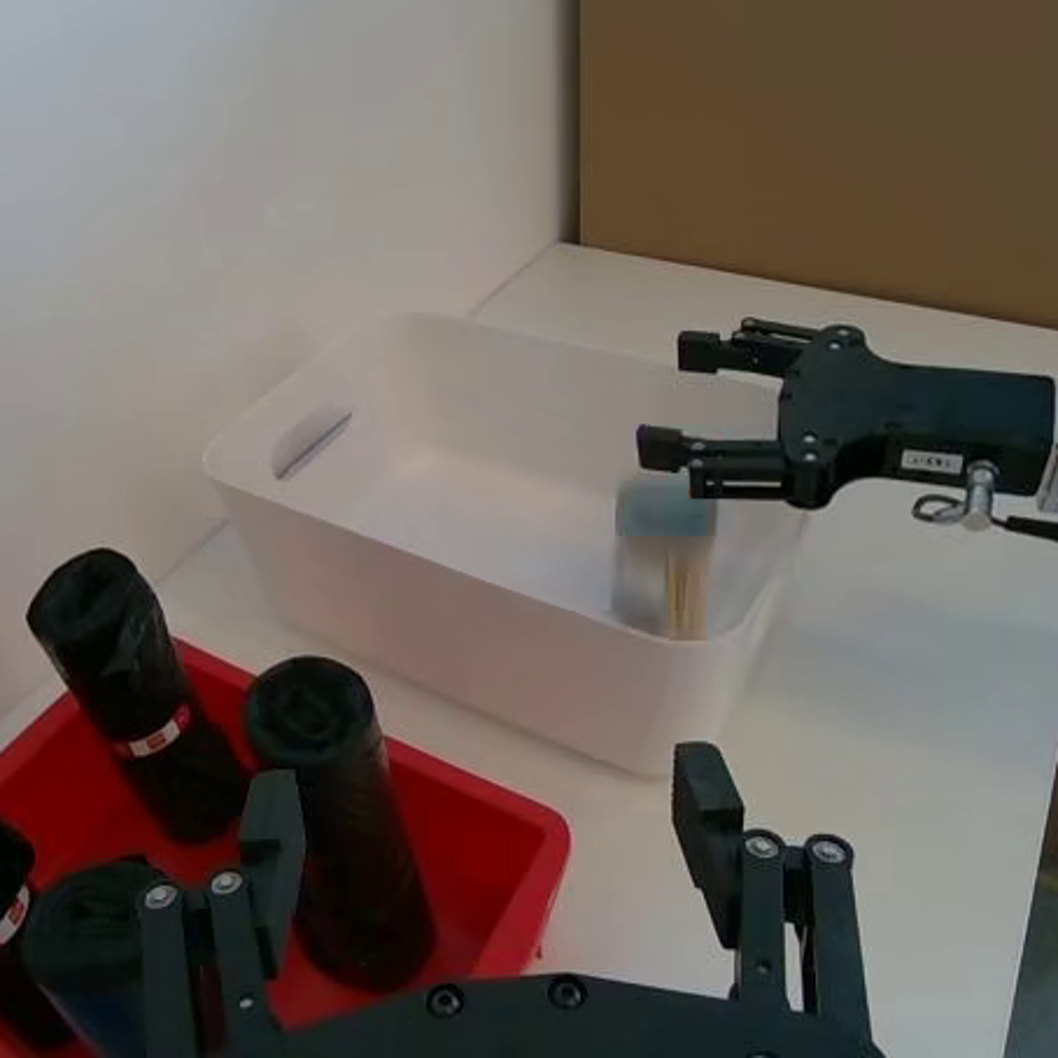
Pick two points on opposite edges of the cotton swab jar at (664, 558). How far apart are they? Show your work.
Actual size ≈ 4.5 cm
Edges: (616, 554), (709, 563)
Size in the image = √((709 - 616)² + (563 - 554)²) = 93 px
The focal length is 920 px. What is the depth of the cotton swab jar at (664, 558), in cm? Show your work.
Depth = focal length × actual size / size in the image = 920 × 4.5 / 93 = 44.5 cm
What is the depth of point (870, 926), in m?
0.39
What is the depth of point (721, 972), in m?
0.38
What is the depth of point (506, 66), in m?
0.78
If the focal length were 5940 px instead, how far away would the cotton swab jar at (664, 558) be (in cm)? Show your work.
Depth = focal length × actual size / size in the image = 5940 × 4.5 / 93 = 287.4 cm
